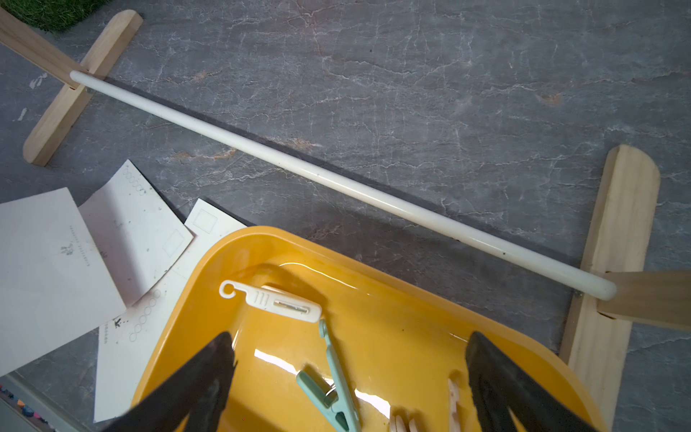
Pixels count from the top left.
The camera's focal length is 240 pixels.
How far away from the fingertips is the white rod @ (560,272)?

about 16.5 centimetres

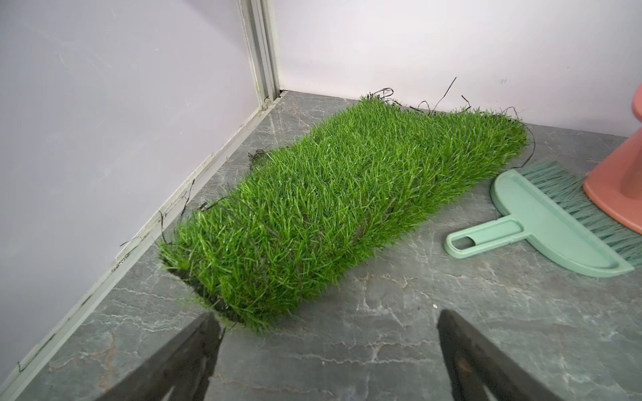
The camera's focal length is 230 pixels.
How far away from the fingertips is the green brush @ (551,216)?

about 25.4 centimetres

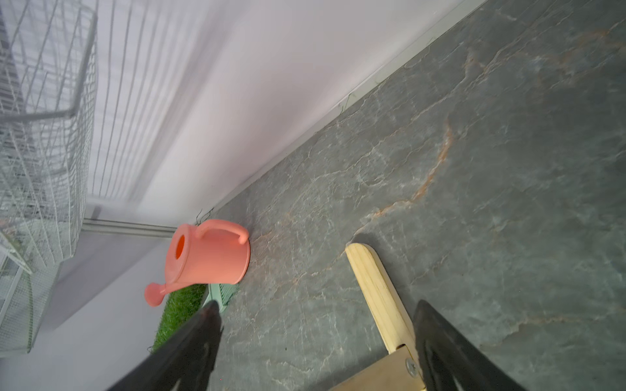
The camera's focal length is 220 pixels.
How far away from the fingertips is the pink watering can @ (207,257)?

about 34.2 centimetres

